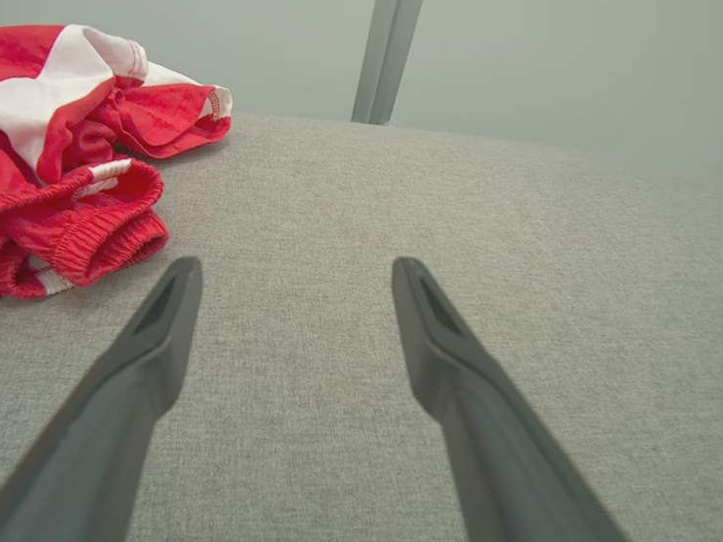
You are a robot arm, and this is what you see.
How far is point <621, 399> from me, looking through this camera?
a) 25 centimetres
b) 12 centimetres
a)
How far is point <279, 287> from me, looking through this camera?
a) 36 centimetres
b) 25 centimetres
b)
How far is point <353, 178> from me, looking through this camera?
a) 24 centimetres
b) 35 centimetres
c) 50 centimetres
b)
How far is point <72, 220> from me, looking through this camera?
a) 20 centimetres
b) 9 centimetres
a)
